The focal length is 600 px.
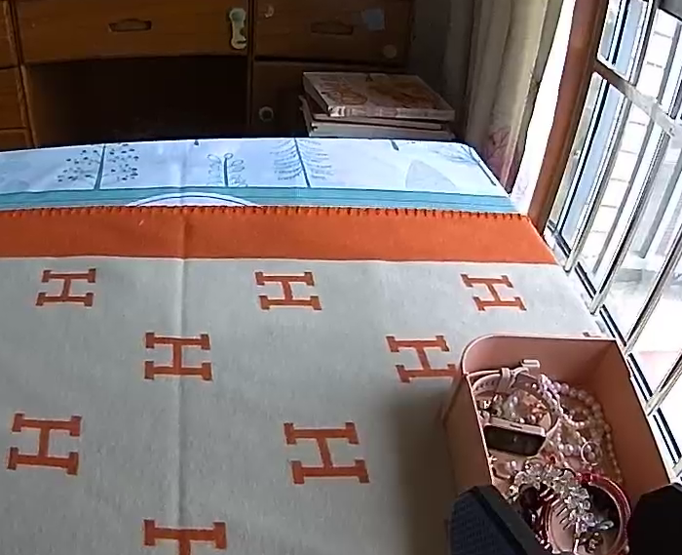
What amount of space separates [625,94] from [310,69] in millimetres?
644

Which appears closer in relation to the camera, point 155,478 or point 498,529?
point 498,529

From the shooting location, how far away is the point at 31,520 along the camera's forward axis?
0.281 meters

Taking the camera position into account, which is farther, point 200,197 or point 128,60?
point 128,60

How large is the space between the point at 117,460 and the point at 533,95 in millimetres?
761

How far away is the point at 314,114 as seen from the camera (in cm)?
104.7

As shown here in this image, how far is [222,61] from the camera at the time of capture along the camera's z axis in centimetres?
130.1

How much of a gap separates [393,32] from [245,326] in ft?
3.202

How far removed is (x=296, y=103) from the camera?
1268 mm

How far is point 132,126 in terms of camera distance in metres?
1.457

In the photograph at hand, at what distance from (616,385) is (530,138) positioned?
0.575 metres

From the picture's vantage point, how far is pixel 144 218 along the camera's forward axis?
1.684ft

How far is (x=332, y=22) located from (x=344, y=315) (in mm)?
908

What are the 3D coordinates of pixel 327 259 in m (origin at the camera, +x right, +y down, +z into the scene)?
(-0.011, -0.014, 0.499)

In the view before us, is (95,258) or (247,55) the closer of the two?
(95,258)

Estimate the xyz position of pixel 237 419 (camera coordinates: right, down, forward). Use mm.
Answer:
(-63, 88, 361)

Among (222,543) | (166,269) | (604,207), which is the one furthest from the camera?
(604,207)

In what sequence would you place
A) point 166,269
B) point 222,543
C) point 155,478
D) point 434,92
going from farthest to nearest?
point 434,92
point 166,269
point 155,478
point 222,543

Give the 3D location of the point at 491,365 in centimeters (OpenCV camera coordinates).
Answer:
(10.3, 5.7, 39.5)

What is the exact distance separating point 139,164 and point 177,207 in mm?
98

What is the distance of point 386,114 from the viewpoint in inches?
40.10

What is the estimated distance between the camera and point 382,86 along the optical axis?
1.101 metres

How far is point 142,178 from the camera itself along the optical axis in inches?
22.34
